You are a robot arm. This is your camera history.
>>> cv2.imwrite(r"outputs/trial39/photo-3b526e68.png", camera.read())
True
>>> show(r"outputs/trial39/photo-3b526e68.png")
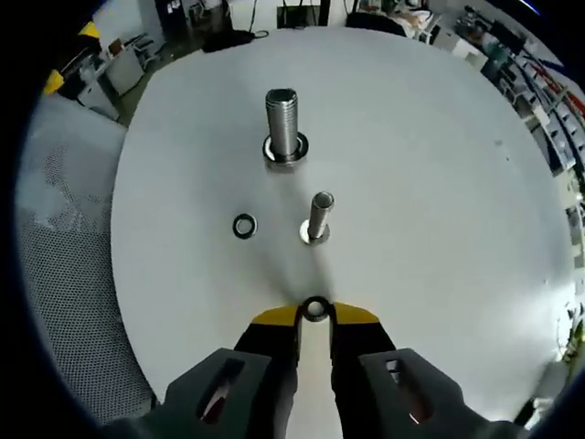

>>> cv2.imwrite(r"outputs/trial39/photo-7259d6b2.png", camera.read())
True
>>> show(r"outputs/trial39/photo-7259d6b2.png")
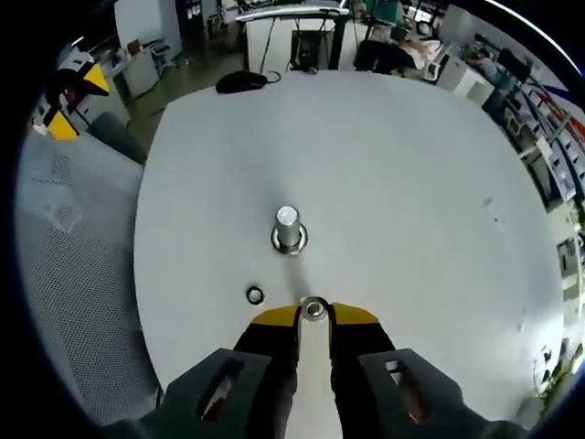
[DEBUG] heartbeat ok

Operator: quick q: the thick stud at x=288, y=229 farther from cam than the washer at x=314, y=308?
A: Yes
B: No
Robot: A
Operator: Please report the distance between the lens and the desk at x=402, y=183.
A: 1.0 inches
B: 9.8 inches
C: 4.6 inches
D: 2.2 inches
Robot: B
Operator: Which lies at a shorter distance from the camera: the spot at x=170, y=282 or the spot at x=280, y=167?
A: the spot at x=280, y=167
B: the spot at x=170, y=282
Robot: B
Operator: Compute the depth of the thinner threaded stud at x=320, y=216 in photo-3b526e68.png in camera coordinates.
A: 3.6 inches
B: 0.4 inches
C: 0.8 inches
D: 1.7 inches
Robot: A
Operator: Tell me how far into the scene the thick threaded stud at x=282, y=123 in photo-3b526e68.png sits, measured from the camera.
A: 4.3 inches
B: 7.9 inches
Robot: A
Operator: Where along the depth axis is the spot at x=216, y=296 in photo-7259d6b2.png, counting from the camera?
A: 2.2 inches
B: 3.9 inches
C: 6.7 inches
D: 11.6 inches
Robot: C
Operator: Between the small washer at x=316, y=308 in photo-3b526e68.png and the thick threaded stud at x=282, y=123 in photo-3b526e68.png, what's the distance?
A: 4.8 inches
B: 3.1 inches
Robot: A
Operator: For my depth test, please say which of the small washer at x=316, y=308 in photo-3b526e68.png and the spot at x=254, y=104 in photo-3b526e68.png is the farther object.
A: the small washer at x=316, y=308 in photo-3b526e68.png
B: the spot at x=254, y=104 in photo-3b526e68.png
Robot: B
